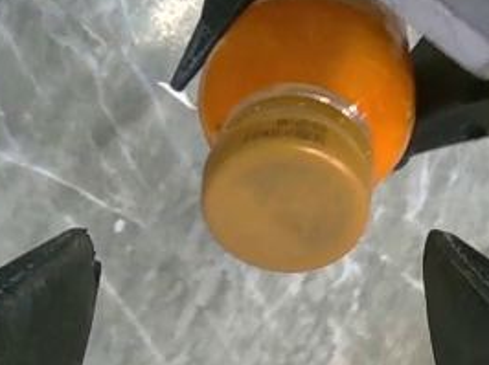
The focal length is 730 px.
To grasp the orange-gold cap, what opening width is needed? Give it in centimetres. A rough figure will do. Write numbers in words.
Four centimetres
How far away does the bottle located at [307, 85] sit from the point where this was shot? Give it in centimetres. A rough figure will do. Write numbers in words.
Eighteen centimetres
